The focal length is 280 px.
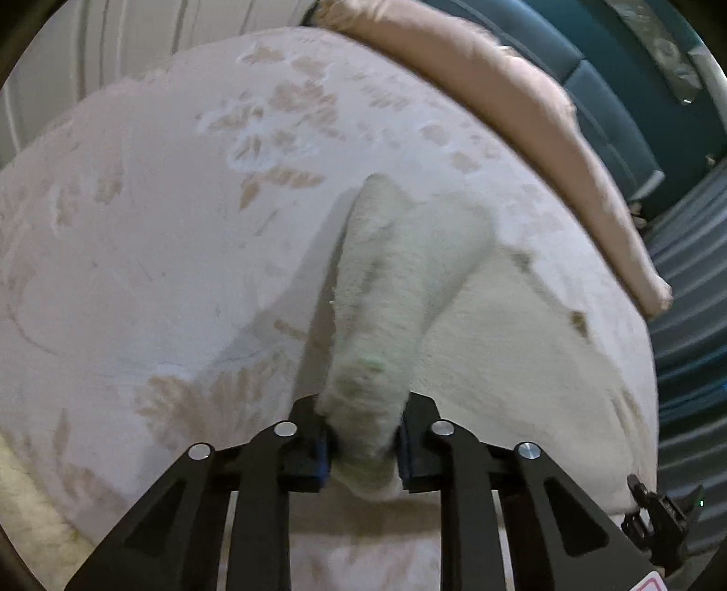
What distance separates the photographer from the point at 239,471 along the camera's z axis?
0.204 ft

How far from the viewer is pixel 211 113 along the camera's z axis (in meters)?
0.192

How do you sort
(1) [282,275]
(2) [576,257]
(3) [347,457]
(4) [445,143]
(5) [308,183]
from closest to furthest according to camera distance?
(3) [347,457] < (1) [282,275] < (5) [308,183] < (4) [445,143] < (2) [576,257]

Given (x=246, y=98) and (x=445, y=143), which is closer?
(x=246, y=98)

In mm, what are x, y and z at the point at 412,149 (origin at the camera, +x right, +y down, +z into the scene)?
(60, -180, 315)

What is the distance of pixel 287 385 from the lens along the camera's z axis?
14.2 centimetres

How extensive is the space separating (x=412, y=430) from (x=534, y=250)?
1.260ft

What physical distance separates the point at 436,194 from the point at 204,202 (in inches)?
9.12

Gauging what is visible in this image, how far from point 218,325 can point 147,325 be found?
0.135ft

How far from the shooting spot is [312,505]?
0.119 metres

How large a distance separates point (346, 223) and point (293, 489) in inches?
7.17

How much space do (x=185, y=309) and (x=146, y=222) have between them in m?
0.067

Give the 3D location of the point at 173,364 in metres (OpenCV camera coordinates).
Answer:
(-0.095, 0.034, 0.117)

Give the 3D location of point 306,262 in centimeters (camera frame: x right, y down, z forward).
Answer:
(-3.7, -2.1, 18.0)

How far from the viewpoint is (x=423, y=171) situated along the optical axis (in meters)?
0.303

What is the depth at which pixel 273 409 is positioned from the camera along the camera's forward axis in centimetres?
13.4

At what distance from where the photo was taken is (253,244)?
0.167m

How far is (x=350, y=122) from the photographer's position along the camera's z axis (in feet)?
0.914

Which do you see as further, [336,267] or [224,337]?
[336,267]

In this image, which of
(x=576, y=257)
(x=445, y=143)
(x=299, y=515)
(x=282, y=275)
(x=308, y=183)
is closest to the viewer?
(x=299, y=515)

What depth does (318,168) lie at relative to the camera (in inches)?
8.74

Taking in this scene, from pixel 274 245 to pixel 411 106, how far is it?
0.377m

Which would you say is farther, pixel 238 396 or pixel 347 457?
pixel 238 396
